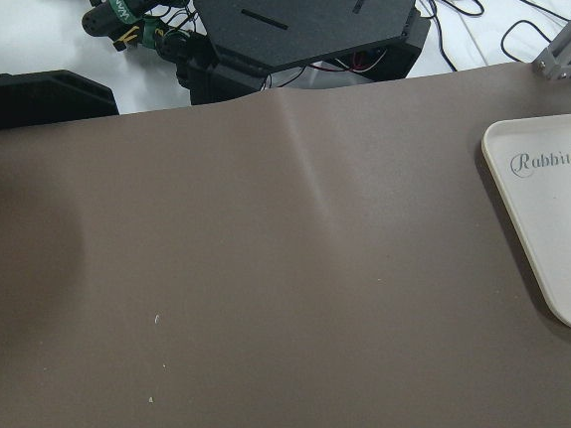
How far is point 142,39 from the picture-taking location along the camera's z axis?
0.594 m

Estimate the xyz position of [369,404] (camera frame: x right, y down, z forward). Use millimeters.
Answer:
(66, 149, 364)

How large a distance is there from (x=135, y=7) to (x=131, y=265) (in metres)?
0.315

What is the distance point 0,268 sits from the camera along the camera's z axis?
1.216ft

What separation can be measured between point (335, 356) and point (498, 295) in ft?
0.531

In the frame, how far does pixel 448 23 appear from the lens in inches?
28.04

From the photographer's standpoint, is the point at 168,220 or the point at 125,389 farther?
the point at 168,220

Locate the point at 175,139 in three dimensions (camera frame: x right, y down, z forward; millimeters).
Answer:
(-105, -71, 441)

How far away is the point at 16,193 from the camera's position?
0.399 metres

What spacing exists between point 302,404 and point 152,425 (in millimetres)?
112

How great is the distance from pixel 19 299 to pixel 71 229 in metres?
0.067

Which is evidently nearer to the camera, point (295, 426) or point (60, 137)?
point (295, 426)

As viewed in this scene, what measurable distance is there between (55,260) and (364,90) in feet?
1.123

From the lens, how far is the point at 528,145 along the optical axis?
0.491 meters

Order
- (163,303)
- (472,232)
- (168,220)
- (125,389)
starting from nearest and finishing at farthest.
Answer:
1. (125,389)
2. (163,303)
3. (168,220)
4. (472,232)

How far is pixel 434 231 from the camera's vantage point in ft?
1.428

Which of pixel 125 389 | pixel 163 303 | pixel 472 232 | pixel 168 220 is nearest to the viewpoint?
pixel 125 389

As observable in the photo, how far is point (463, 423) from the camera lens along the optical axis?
1.204 ft

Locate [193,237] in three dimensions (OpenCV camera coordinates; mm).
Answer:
(-80, 21, 402)

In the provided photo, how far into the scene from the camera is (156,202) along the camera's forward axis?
1.351 ft

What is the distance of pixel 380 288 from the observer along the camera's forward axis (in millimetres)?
405

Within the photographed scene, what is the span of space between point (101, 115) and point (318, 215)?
23.4 cm

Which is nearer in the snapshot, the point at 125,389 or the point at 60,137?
the point at 125,389
